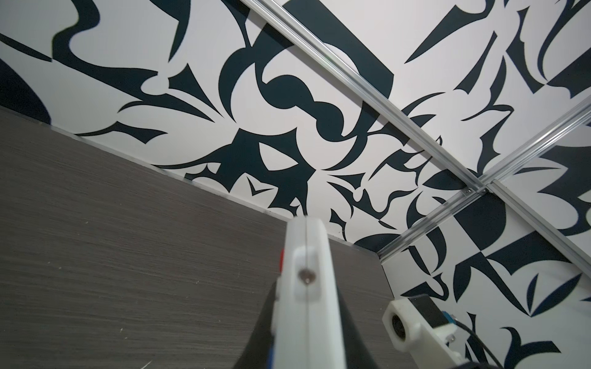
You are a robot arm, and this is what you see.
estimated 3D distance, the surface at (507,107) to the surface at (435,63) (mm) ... 258
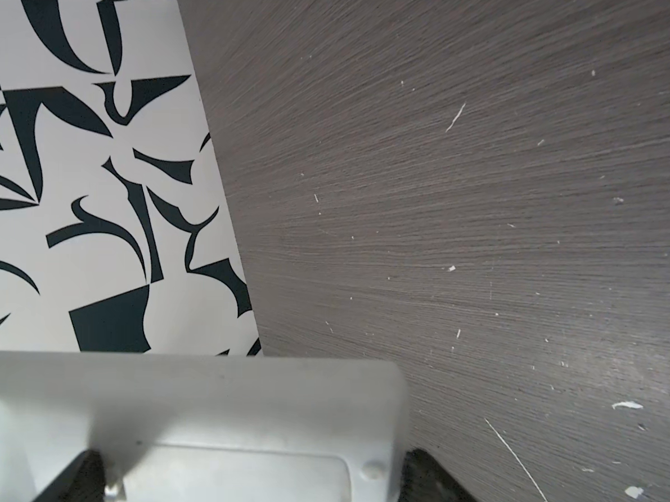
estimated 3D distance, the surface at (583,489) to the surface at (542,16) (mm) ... 314
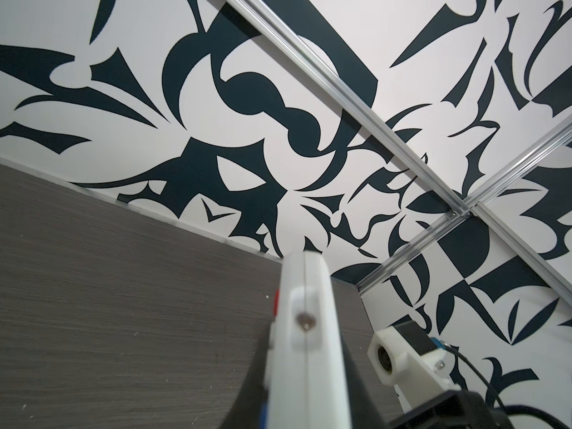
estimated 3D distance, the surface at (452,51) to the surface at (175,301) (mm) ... 656
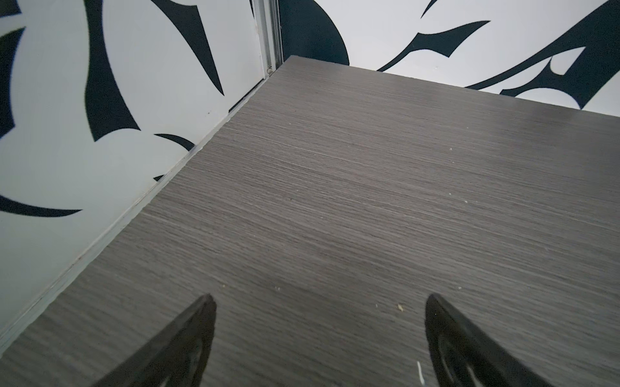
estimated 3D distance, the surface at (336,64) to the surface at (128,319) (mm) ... 420
